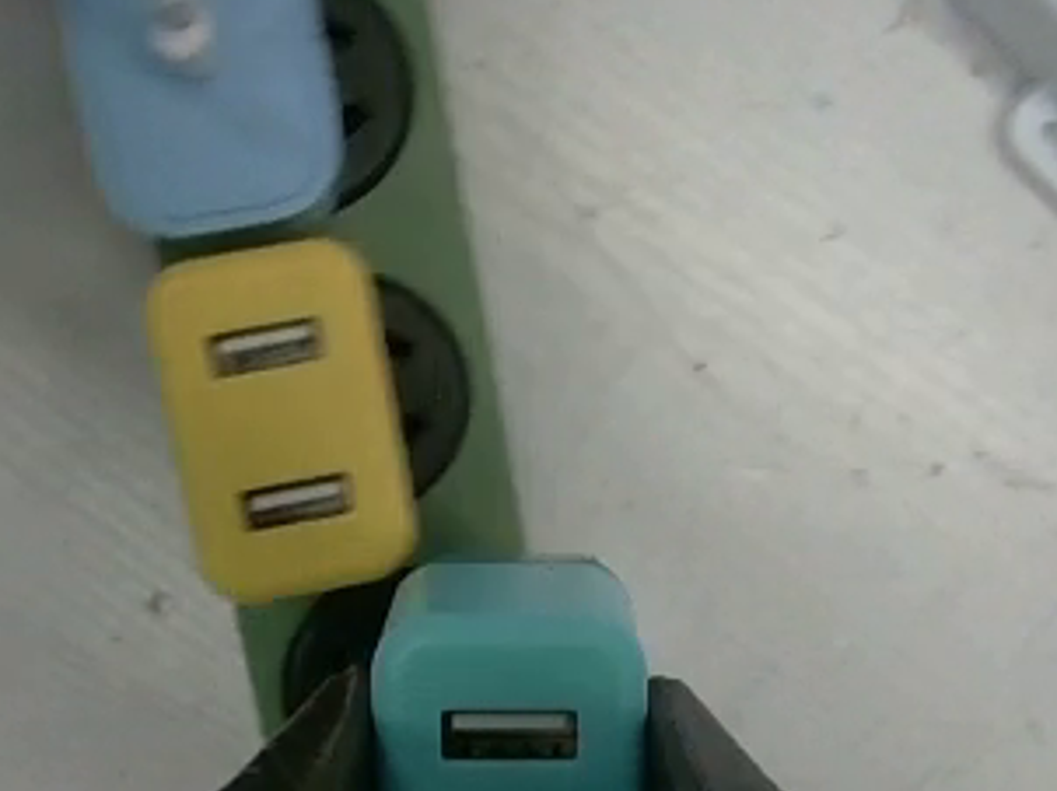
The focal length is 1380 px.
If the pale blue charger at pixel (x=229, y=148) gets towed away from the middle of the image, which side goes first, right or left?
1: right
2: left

2

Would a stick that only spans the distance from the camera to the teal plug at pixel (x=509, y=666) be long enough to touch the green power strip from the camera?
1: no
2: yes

1

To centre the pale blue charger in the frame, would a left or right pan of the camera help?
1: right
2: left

2

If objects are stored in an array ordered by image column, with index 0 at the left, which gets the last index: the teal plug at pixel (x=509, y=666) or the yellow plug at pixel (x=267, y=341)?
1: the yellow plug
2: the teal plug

2

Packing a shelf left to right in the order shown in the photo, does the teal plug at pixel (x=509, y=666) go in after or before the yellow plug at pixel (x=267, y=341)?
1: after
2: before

1

